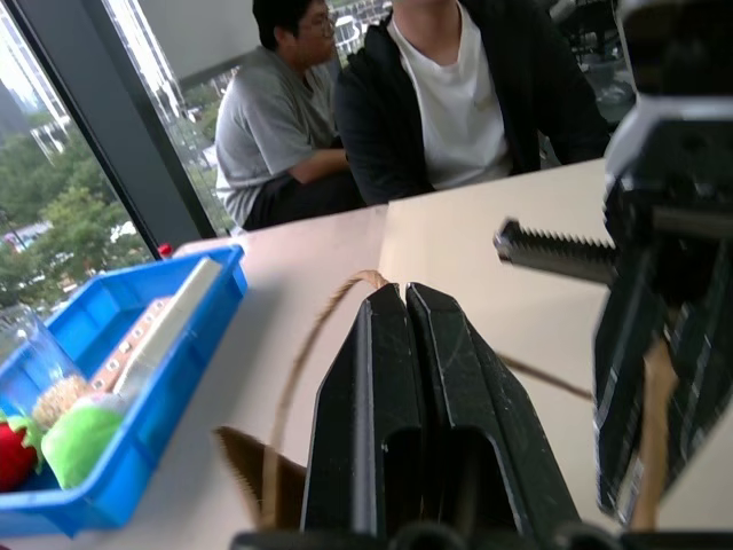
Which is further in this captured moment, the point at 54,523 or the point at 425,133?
the point at 425,133

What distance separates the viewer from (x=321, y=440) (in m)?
0.061

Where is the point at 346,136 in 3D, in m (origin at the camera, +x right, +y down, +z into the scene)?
(-0.035, -0.281, 0.895)

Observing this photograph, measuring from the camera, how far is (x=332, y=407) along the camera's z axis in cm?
6.5

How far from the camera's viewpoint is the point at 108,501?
32.8cm

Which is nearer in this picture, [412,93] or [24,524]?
[24,524]

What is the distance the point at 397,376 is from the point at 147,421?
14.87 inches

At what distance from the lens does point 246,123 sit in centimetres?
114.5

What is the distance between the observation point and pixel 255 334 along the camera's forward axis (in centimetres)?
51.1

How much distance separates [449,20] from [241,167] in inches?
26.52

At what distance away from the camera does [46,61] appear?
3.697ft

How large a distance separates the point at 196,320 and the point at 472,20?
0.728 m

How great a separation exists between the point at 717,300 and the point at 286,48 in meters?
1.246

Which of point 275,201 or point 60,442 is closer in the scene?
point 60,442

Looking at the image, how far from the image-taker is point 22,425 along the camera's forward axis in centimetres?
40.0

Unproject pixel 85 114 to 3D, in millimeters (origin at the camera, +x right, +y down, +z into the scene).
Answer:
(-745, -443, 1202)

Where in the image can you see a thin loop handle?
(306,351)

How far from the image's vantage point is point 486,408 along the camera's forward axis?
0.062 meters
